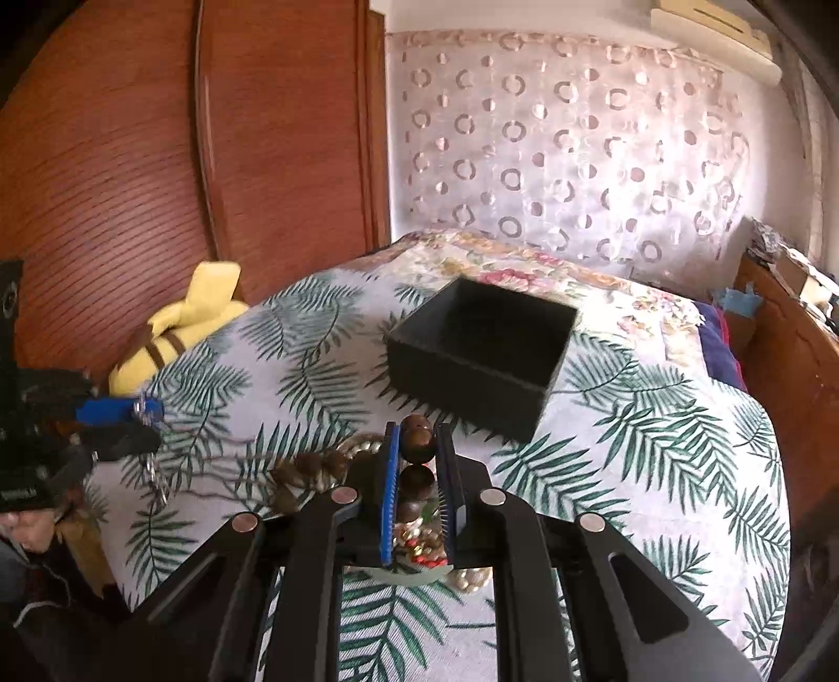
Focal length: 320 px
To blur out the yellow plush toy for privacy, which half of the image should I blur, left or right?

left

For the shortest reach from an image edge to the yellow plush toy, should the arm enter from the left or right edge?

left

